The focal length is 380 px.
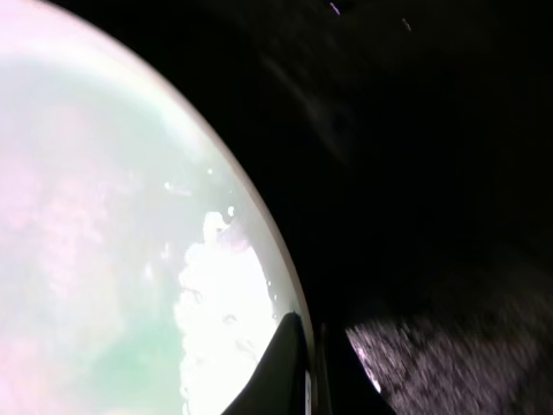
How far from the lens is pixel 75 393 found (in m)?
0.121

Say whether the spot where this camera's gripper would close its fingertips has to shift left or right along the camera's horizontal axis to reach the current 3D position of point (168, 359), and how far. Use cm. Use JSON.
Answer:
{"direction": "left", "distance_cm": 3.7}

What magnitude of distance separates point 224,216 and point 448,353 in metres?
0.066

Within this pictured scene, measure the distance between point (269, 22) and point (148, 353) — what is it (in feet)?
0.310

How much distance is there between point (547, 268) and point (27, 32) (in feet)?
0.455

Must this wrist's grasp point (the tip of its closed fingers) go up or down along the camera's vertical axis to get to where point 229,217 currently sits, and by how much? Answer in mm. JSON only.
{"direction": "up", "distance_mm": 32}

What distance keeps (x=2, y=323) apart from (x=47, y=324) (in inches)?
0.68

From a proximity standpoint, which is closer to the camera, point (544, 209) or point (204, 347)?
point (544, 209)

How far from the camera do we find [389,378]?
0.097 m

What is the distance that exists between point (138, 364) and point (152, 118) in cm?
7.0

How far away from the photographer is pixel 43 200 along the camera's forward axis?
0.355 feet

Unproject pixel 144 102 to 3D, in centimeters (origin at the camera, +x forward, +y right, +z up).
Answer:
(9.4, -3.2, 2.6)

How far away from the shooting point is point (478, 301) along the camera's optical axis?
87 mm

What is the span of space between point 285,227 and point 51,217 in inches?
2.63

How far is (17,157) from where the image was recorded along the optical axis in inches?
4.24

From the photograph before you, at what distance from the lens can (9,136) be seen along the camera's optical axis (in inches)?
4.21

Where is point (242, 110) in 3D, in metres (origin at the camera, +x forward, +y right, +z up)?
(0.094, -0.008, 0.024)

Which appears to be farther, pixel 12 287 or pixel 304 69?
pixel 12 287

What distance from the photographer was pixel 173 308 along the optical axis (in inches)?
4.08

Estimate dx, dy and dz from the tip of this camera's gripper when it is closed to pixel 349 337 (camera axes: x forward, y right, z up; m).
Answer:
(0.004, 0.013, 0.000)

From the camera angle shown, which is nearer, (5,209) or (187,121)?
(187,121)

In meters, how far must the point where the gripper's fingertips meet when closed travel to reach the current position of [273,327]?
0.009

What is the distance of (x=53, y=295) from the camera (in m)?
0.115

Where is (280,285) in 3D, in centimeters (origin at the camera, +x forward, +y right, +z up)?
(9.4, 0.1, -1.9)

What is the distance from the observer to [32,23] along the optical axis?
98 millimetres
